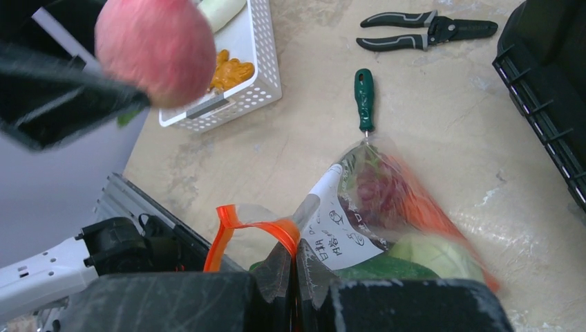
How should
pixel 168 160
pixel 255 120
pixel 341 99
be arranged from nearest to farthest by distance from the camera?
pixel 341 99 → pixel 255 120 → pixel 168 160

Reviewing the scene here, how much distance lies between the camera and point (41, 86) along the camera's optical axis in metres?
0.17

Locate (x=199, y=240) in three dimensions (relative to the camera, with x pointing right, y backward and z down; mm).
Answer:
(-172, -521, 123)

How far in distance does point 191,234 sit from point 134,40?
0.43 m

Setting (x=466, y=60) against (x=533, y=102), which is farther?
(x=466, y=60)

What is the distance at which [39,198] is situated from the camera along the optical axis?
0.60 metres

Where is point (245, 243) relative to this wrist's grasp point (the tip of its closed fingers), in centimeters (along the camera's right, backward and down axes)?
(-8.1, -32.7, 8.0)

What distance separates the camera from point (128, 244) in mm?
421

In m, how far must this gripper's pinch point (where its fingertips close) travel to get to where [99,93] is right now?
0.14

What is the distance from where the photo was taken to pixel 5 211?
564 millimetres

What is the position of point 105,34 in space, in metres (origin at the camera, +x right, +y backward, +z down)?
(-0.104, -0.160, -0.073)

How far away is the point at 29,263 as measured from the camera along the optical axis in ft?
1.24

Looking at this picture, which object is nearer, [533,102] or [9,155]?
[533,102]

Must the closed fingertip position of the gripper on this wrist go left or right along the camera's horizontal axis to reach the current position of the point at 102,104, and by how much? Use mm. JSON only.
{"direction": "left", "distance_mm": 117}

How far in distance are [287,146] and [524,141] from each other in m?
0.30

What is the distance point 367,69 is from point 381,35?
0.05 m

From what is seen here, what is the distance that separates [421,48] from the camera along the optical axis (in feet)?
1.29

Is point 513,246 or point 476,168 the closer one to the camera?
point 513,246

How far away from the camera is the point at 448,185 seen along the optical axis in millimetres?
348

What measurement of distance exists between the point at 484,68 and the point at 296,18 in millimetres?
315

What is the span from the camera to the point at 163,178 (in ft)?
1.99

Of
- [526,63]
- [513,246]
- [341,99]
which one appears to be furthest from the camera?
[341,99]

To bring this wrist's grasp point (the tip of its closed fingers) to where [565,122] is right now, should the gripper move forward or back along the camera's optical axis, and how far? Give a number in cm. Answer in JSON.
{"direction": "forward", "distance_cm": 6.6}

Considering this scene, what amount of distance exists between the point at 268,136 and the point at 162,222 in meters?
0.27

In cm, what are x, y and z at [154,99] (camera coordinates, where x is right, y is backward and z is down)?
(-8.8, -18.2, -4.3)

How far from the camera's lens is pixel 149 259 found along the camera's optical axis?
1.500 ft

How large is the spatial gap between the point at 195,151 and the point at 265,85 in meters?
0.21
